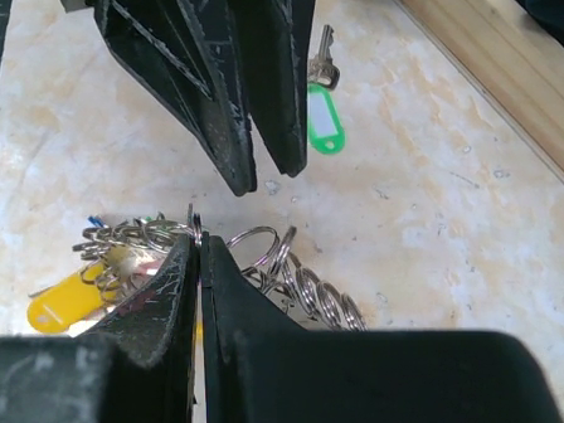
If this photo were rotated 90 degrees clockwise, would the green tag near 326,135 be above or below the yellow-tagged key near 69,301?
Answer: below
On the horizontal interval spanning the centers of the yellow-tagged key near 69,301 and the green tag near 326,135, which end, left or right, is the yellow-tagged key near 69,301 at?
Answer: left
